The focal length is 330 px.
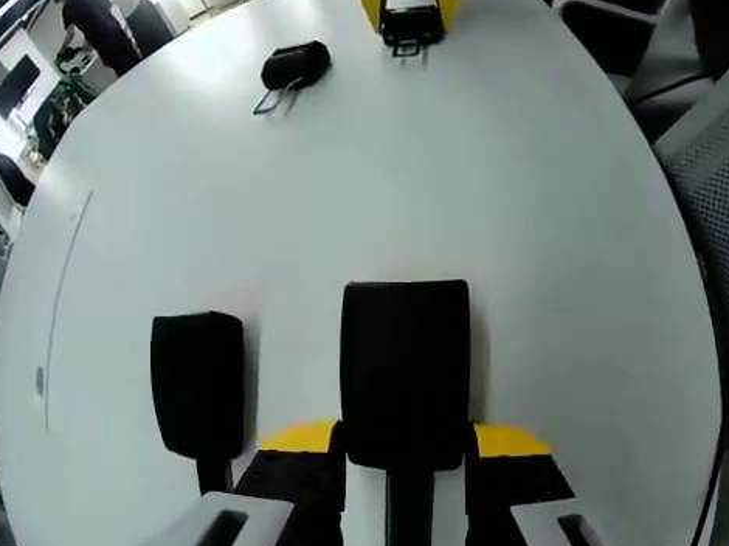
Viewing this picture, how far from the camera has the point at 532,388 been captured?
0.12 metres

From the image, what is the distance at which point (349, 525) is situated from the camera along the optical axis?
0.12m

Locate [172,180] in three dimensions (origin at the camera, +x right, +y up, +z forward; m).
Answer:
(-0.159, 0.073, 0.229)

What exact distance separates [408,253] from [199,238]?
13.7 centimetres

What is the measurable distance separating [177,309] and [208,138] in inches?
5.65

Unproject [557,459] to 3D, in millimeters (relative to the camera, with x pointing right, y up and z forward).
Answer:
(79, -81, 105)

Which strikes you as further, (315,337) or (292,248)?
(292,248)

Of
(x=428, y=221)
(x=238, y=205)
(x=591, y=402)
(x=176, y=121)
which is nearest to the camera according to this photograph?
(x=591, y=402)

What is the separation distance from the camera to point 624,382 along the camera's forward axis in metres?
0.11

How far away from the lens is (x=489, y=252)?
145 mm

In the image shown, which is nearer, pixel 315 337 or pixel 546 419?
pixel 546 419

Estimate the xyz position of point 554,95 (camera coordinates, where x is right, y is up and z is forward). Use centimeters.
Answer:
(12.4, 11.9, 16.9)

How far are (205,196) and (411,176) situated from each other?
14.4 cm

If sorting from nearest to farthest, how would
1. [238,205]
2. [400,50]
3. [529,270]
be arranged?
[529,270], [238,205], [400,50]

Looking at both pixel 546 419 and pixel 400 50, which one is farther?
pixel 400 50

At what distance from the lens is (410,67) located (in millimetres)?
206

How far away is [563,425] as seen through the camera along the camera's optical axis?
0.11 m

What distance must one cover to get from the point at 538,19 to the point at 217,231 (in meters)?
0.33

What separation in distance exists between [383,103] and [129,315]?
232 millimetres

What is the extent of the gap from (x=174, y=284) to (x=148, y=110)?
0.28m

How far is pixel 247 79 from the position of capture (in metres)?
0.26

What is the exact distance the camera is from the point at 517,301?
13.4 cm

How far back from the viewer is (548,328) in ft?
0.41
